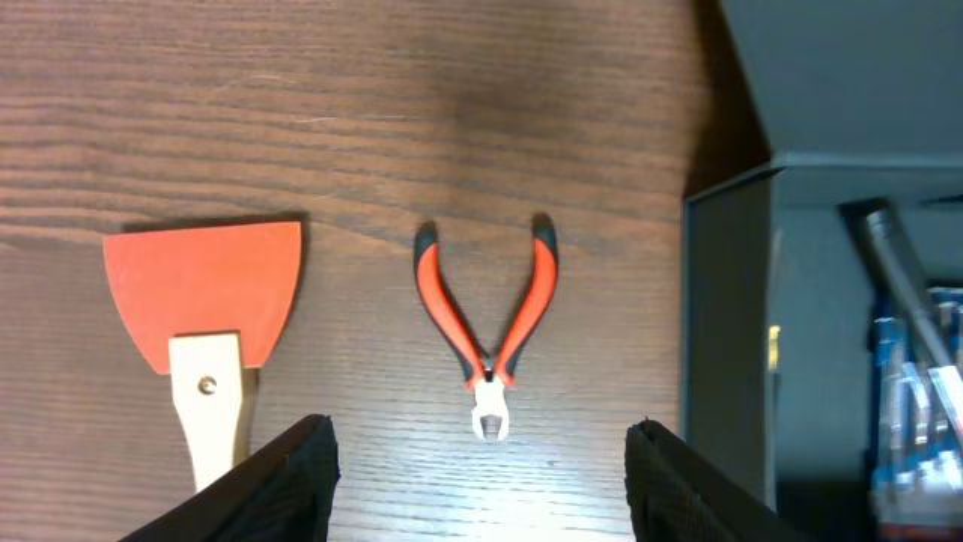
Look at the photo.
**Question:** How far does the hand have to reach forward to get level with the orange-bladed scraper at column 205, row 279?
a. 0.312 m b. 0.144 m
**Answer:** b

**Question:** which way to nudge the arm for the orange-bladed scraper at column 205, row 279, left or right
a. left b. right
**Answer:** a

